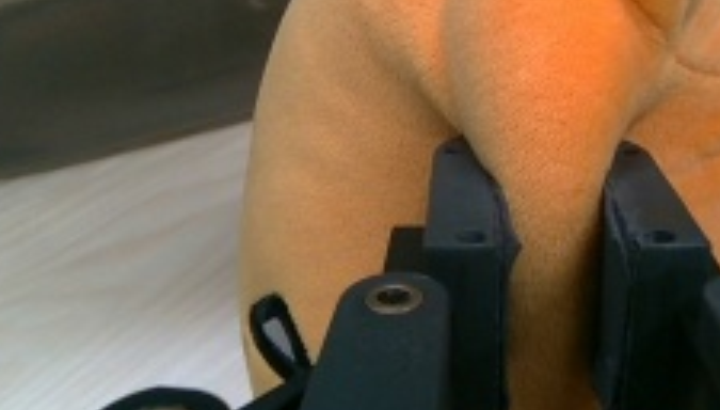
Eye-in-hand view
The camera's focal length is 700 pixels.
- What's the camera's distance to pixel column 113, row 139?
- 11.7 inches
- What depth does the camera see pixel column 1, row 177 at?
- 11.8 inches
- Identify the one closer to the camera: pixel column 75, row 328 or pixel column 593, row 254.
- Pixel column 593, row 254
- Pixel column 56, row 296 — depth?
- 10.3 inches
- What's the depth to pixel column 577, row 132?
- 3.3 inches
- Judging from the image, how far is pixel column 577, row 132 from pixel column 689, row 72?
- 1.0 inches
